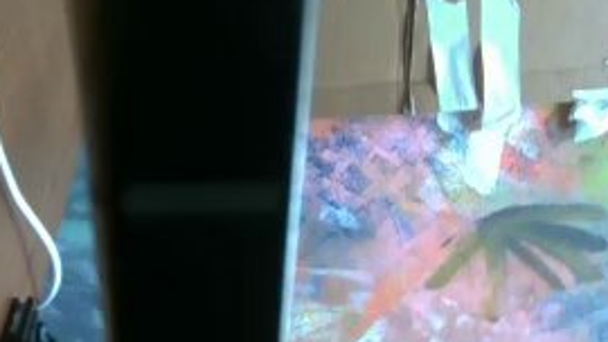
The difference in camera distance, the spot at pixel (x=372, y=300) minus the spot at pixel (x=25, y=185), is 59.7 cm.
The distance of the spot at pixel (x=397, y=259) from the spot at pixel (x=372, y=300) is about 9.4 cm.
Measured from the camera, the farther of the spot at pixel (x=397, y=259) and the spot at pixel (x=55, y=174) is the spot at pixel (x=397, y=259).
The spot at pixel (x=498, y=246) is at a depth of 123.4 cm.
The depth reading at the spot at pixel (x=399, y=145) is 109.8 cm.
